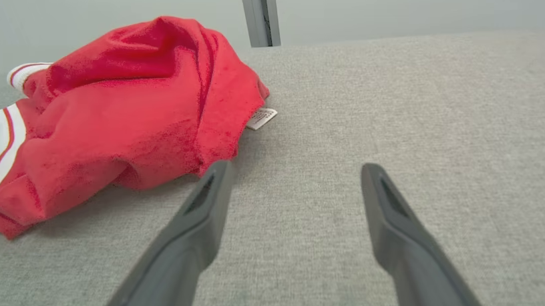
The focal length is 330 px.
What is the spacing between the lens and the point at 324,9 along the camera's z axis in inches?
24.82

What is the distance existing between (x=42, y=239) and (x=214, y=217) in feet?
0.510

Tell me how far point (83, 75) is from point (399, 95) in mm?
231

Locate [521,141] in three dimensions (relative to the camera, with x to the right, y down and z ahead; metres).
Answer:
(0.161, -0.008, 0.197)

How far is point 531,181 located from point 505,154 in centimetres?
2.4

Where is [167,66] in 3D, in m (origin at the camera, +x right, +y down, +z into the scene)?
(-0.073, -0.061, 0.236)

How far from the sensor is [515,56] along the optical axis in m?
0.290

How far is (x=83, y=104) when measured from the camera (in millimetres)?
205

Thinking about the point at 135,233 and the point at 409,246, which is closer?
the point at 409,246

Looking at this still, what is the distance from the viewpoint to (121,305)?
63mm

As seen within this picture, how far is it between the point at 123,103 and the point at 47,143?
4.4 cm

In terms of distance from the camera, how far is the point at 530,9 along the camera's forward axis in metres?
0.558

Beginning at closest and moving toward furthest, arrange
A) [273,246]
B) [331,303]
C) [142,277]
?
[142,277] < [331,303] < [273,246]

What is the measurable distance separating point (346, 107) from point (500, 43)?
8.14 inches

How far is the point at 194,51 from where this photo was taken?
0.735 ft

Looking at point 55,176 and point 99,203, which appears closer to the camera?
point 55,176

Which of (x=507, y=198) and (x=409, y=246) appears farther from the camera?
(x=507, y=198)

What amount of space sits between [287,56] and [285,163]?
182mm

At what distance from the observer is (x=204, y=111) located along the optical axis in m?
0.189

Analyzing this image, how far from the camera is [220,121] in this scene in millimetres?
188

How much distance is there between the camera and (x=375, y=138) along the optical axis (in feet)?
0.704

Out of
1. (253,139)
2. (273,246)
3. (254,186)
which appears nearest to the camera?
(273,246)

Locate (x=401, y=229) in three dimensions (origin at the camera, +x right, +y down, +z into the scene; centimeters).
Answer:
(3.2, 1.9, 7.9)
